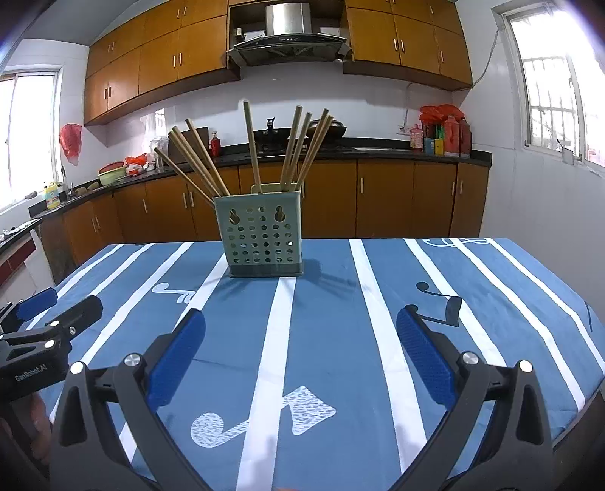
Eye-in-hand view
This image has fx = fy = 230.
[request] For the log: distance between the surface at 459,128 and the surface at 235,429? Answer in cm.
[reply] Estimated: 216.2 centimetres.
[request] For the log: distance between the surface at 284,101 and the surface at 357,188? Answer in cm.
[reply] Estimated: 99.8 centimetres.
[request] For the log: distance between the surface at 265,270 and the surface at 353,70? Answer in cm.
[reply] Estimated: 188.5 centimetres.
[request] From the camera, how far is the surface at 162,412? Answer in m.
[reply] Its depth is about 0.154 metres.
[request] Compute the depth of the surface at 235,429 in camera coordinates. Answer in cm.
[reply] Approximately 15.1 centimetres.
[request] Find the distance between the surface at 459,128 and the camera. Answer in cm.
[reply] The surface at 459,128 sits about 139.9 centimetres away.
